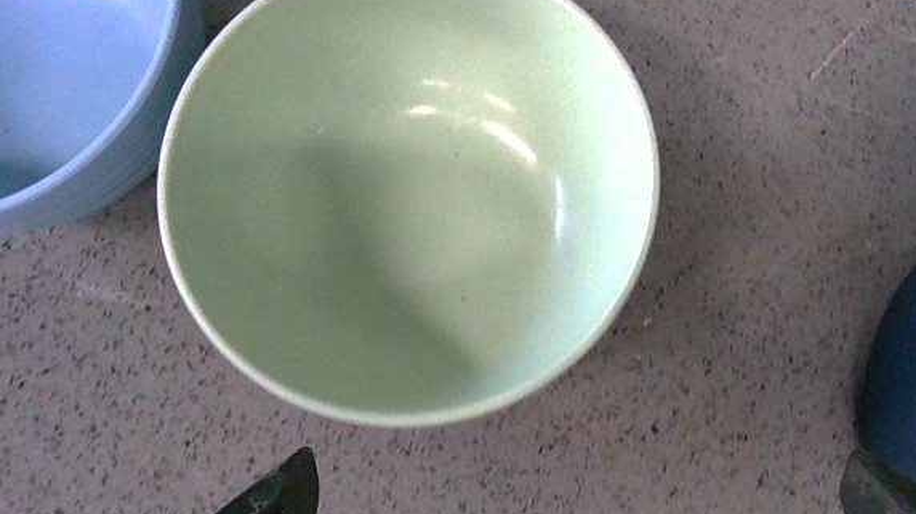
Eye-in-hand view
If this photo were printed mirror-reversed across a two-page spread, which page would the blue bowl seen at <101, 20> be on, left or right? right
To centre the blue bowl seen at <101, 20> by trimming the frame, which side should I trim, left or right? right
